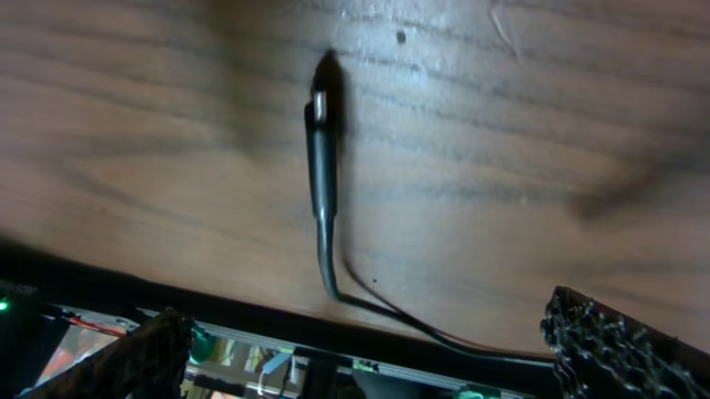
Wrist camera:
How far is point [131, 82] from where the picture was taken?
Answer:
3.4 in
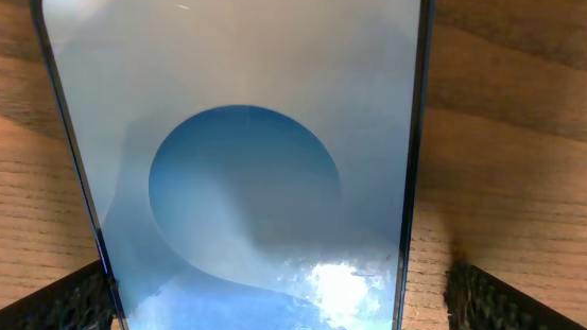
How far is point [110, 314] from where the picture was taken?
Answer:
3.7 in
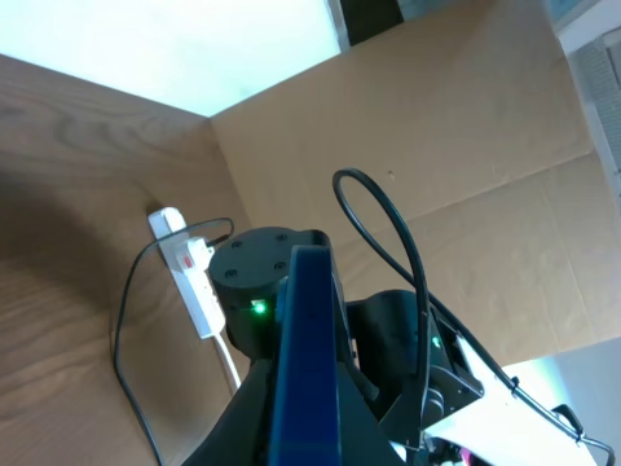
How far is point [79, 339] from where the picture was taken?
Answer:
17.0 in
